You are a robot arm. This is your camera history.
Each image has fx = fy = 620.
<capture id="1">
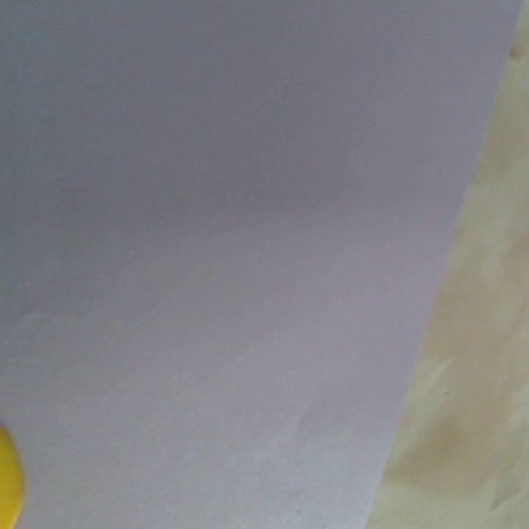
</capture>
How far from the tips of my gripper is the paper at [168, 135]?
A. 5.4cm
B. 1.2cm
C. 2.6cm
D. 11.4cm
A
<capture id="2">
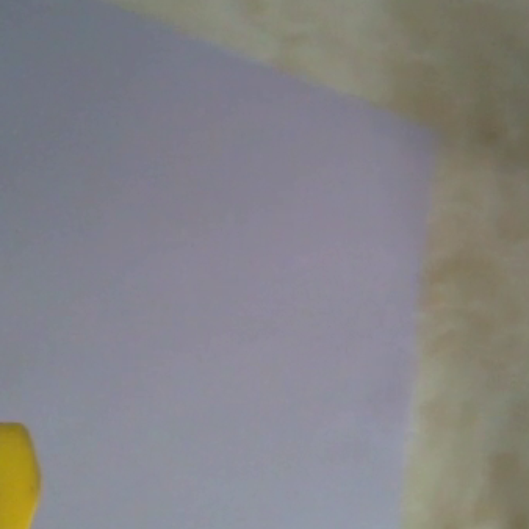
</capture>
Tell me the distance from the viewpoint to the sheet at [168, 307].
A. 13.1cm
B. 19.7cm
B
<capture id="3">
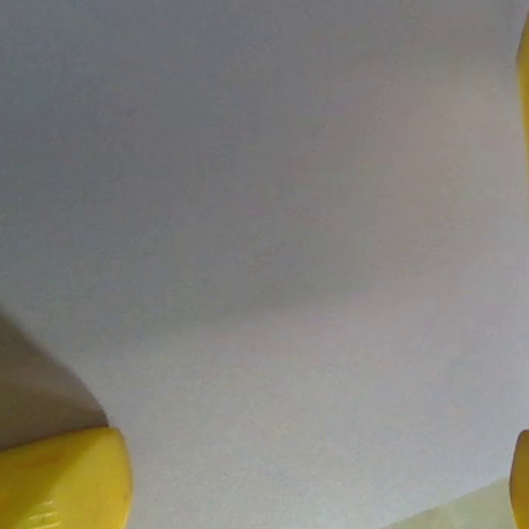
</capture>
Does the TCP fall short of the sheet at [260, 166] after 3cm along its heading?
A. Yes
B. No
B
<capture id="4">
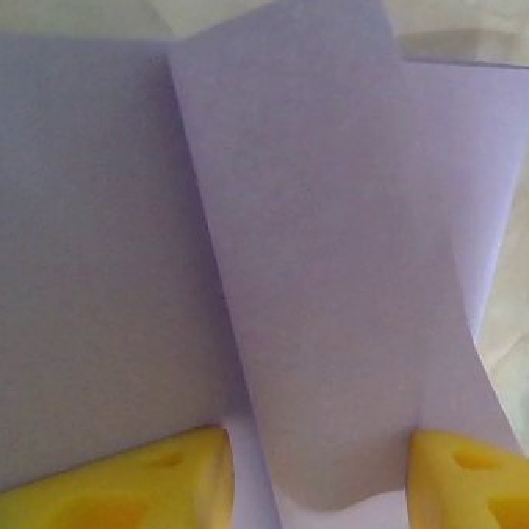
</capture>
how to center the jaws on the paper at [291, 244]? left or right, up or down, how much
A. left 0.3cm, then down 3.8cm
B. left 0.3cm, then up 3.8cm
B
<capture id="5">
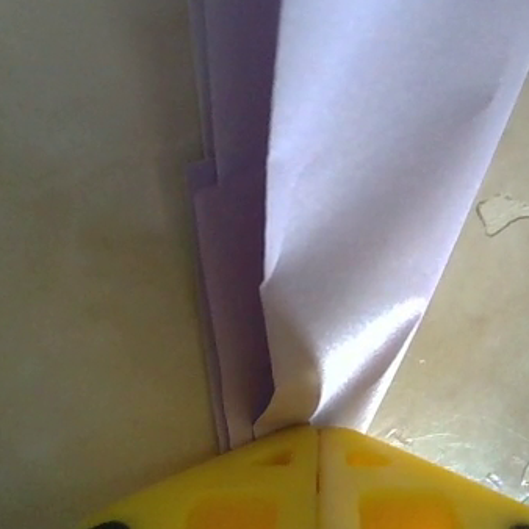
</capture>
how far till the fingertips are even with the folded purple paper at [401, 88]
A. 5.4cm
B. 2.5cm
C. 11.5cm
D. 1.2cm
D
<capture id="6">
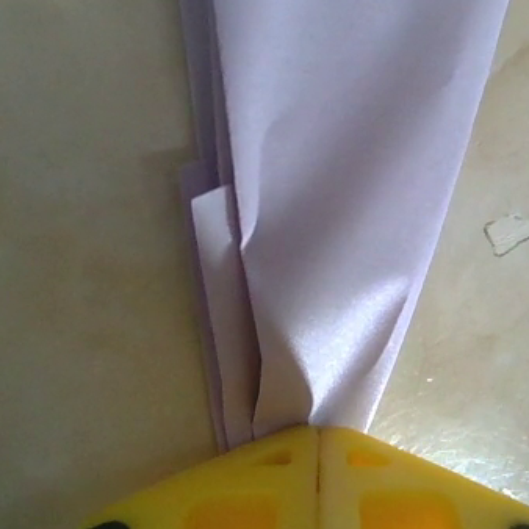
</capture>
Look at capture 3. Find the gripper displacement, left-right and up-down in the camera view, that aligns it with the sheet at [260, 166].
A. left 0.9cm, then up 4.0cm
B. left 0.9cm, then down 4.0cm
A
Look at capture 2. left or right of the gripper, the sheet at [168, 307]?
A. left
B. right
A
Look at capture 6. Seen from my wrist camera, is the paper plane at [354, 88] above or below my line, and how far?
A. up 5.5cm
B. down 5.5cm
A
